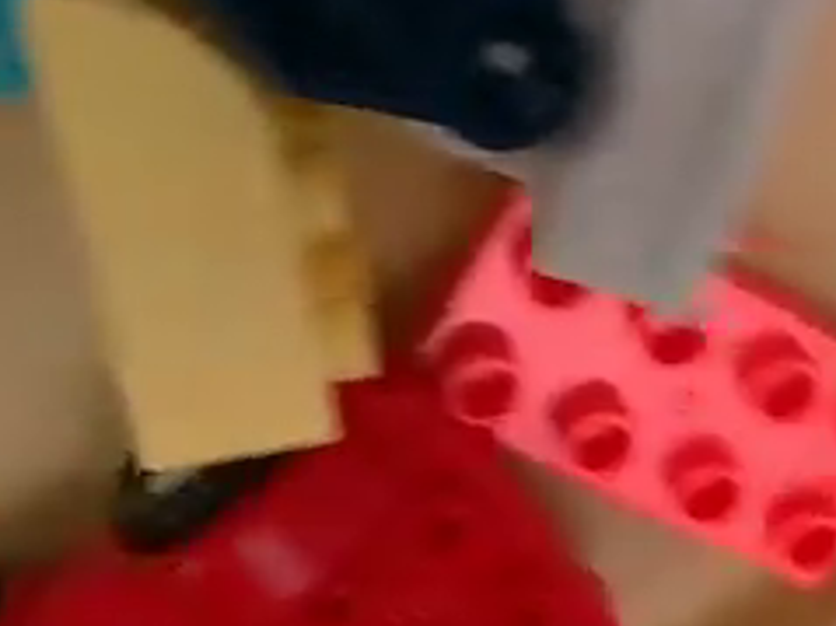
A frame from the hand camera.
Figure out whether the pale yellow block or the coral-red brick is nearer the camera. Return JSON.
Answer:
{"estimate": "pale yellow block"}
is the pale yellow block thinner than 0.01 meters across
Return JSON.
Answer:
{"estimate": false}
